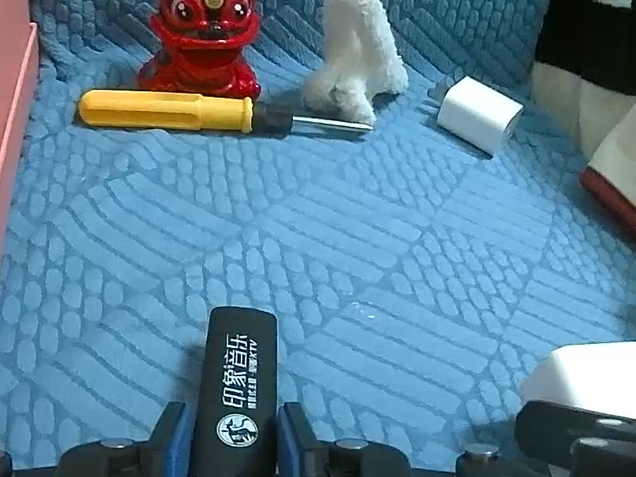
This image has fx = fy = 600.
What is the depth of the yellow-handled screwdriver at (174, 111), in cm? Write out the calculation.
Actual size ≈ 14.5 cm
Opposite edges: (78, 106), (343, 120)
Apparent size = √((343 - 78)² + (120 - 106)²) = 265 px
Distance = focal length · actual size / apparent size = 600 · 14.5 / 265 = 32.8 cm
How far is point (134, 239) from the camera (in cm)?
25.4
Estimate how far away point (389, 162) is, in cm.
31.6
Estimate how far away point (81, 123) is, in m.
0.305
